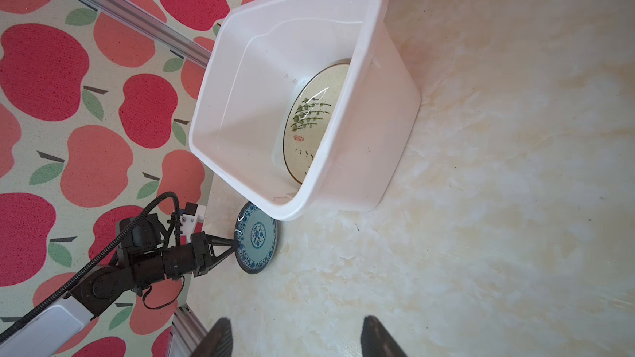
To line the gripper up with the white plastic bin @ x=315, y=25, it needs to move 29 millimeters to the right.
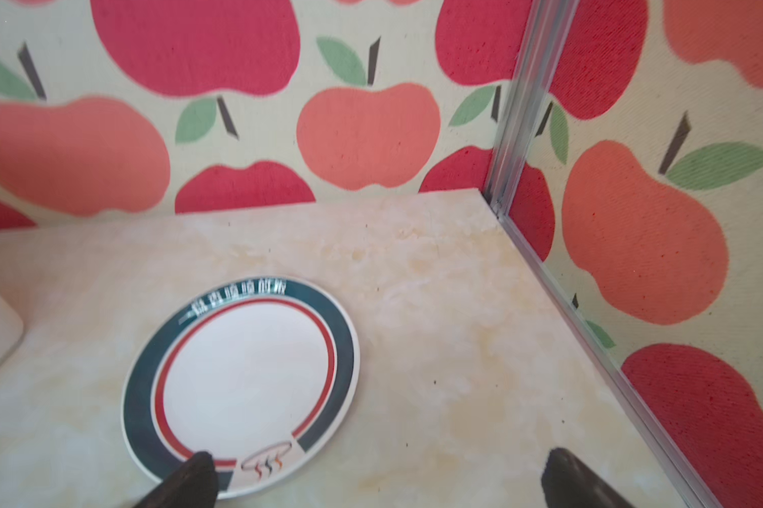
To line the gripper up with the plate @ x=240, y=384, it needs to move 108 millimeters to the left.
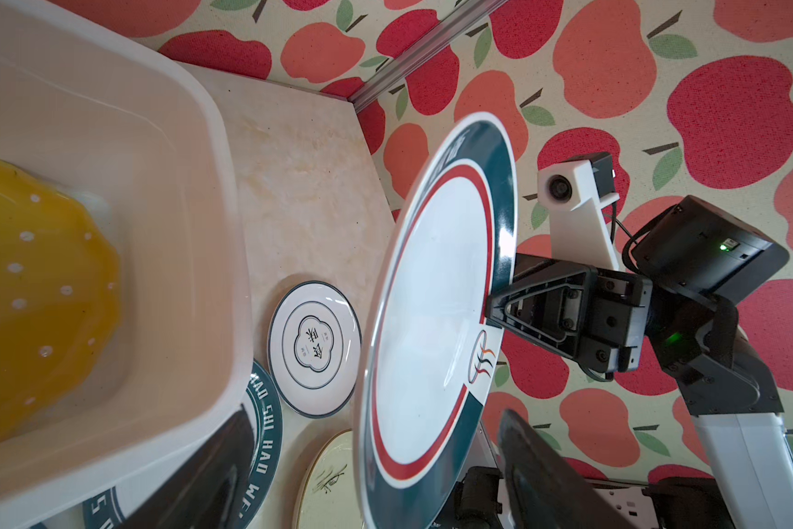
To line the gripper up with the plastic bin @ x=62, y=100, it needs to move 211 millimeters to the left.
